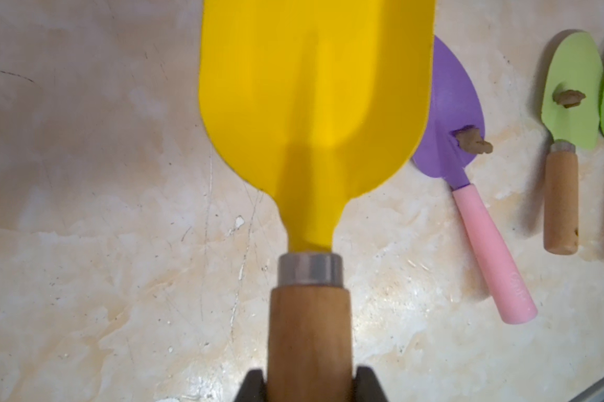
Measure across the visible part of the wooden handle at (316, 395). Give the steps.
Physical size ≈ 2.0 cm
Edge pixels: (266, 395), (352, 395)
Apparent size = 352 − 266 = 86 px
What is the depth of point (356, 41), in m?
0.108
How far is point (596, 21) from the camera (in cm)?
33.1
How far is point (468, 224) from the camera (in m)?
0.276
